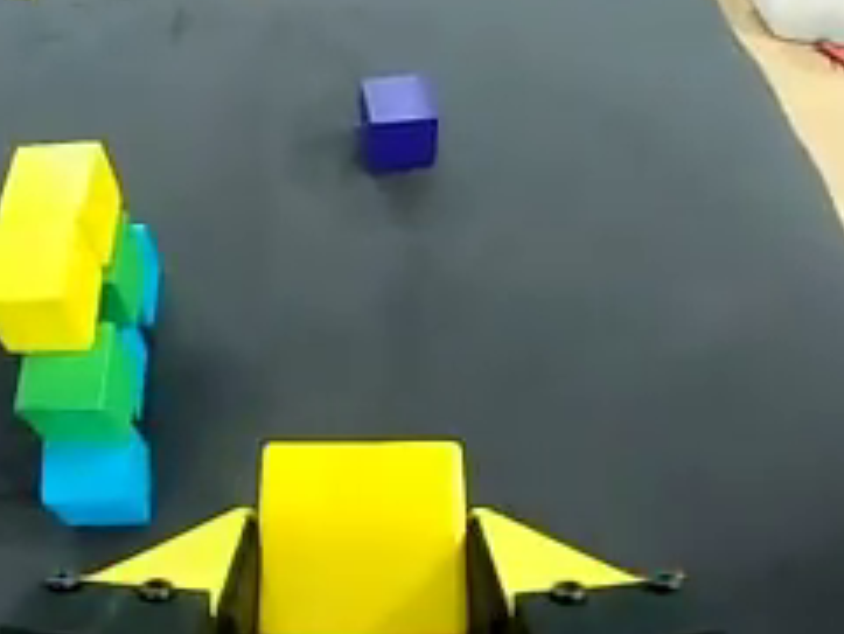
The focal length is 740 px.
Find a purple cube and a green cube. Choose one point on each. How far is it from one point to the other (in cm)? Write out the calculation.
Purple cube: pixel (390, 103), depth ≈ 32.1 cm
Green cube: pixel (71, 397), depth ≈ 20.7 cm
Gap across the image ≈ 14.7 cm
Depth gap = 32.1 - 20.7 = 11.4 cm
Total distance = √(gap across the image² + depth gap²) = √(14.7² + 11.4²) = 18.6 cm
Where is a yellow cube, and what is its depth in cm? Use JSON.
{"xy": [362, 520], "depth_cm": 10.5}
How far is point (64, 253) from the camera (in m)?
0.202
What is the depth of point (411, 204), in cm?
32.6
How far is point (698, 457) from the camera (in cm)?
25.3
